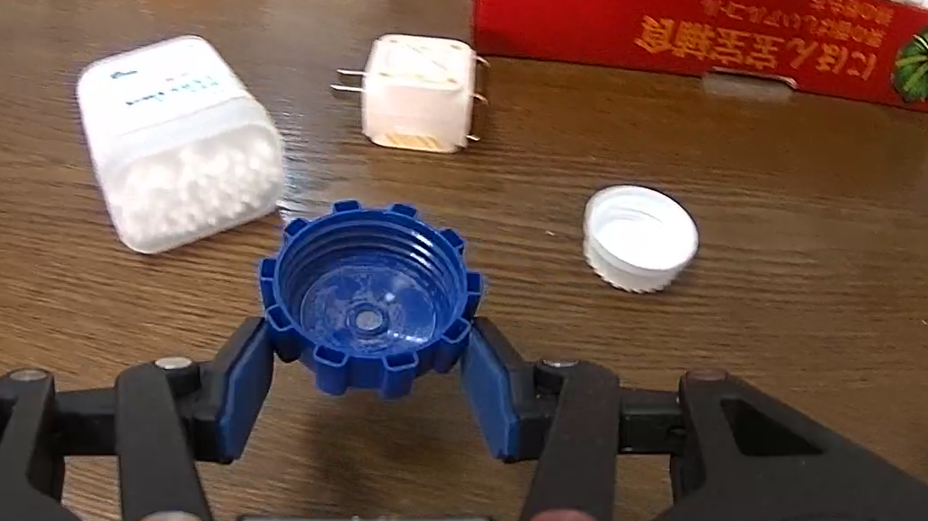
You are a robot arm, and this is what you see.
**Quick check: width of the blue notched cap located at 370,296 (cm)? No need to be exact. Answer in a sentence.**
To fit around the blue notched cap located at 370,296, the fingers should spread 5 cm.

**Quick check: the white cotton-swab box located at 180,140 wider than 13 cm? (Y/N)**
N

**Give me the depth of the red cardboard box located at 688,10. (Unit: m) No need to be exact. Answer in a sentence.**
The estimated depth of the red cardboard box located at 688,10 from the camera is 0.31 m.

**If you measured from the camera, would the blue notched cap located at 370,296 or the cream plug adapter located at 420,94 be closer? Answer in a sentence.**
From the camera's viewpoint, the closer of the blue notched cap located at 370,296 and the cream plug adapter located at 420,94 is the blue notched cap.

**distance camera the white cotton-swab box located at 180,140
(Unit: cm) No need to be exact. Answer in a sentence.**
Along the camera's viewing axis, the white cotton-swab box located at 180,140 is 22 cm out.

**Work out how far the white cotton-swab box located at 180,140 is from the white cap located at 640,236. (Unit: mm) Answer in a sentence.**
A straight line from the white cotton-swab box located at 180,140 to the white cap located at 640,236 would be 163 mm long.

